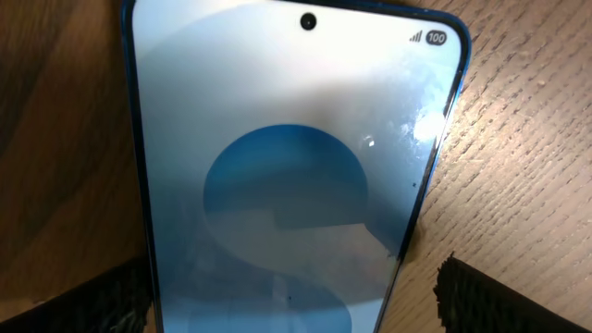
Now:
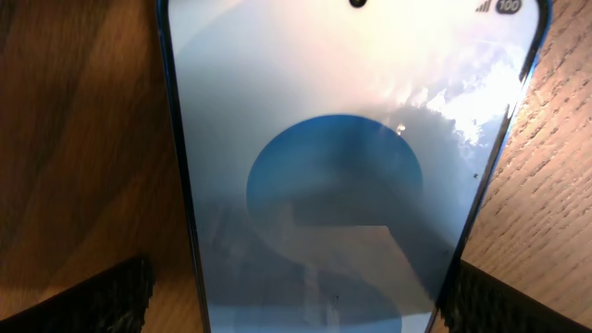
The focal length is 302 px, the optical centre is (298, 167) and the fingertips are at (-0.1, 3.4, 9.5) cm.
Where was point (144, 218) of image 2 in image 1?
[99, 220]
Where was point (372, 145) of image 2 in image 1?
[323, 155]
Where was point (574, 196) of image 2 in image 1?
[501, 206]
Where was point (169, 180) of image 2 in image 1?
[127, 182]
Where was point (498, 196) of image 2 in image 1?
[437, 204]
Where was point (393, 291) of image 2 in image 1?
[344, 293]
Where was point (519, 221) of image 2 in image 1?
[455, 228]
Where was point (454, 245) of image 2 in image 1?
[398, 250]
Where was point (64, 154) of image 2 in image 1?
[16, 152]
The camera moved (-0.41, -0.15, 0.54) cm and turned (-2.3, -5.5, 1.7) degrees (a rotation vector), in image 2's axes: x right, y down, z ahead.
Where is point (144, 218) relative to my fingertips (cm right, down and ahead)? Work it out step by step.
Match in image 1: (99, 220)
Lens distortion: small
With the camera's turn undone = (99, 220) rotated by (2.3, 5.5, -1.7) degrees = (141, 210)
Parallax in y = 210 − 218 = -8 px, too small to triangulate
Depth ≈ 8.8 cm
Right of the camera = (x − centre x) × depth / focal length = (144 − 298) × 8.8 / 302 = -4.5 cm
Down from the camera = (y − centre y) × depth / focal length = (218 − 167) × 8.8 / 302 = 1.5 cm
From the fingertips = (right, down, depth) − fingertips = (-4.5, 1.5, 8.8) − (-0.1, 3.4, 9.5) = (-4.4, -1.9, -0.7) cm
If I closed now, would that point be between the fingertips? no
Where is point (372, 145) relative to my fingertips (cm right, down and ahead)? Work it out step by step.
Match in image 1: (323, 155)
Lens distortion: small
With the camera's turn undone = (323, 155) rotated by (2.3, 5.5, -1.7) degrees = (352, 141)
Parallax in x = 352 − 372 = -20 px
Pixels from centre = 352 − 298 = 54 px
Depth = (focal length × move right − pixels from centre × move ahead) / parallax = (302 × (-0.41) − 54 × 0.54) / (-20) = (-123.82 − 29.16) / (-20) = -152.98 / (-20) = 7.6 cm
Right of the camera = (x − centre x) × depth / focal length = (372 − 298) × 7.6 / 302 = 1.9 cm
Down from the camera = (y − centre y) × depth / focal length = (145 − 167) × 7.6 / 302 = -0.6 cm
From the fingertips = (right, down, depth) − fingertips = (1.9, -0.6, 7.6) − (-0.1, 3.4, 9.5) = (2.0, -4.0, -1.9) cm
If I closed now, would that point be between the fingertips? no
